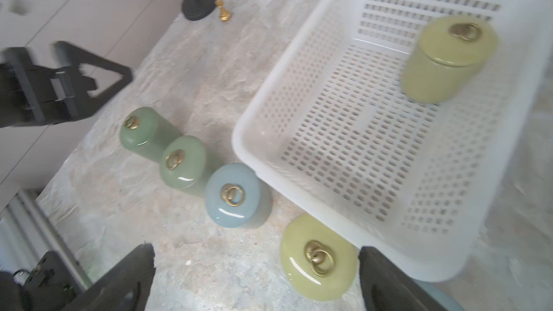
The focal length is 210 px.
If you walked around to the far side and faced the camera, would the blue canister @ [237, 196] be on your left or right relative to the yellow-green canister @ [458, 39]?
Right
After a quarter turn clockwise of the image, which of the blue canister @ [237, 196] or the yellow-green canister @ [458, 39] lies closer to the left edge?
The blue canister
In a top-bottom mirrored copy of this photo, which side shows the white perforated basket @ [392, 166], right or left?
Right
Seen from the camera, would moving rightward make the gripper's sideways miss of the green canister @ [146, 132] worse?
Yes
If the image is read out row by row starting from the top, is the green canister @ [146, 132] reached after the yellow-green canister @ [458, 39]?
Yes
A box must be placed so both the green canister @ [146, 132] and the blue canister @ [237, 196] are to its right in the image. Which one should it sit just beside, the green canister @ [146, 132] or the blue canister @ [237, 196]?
The green canister
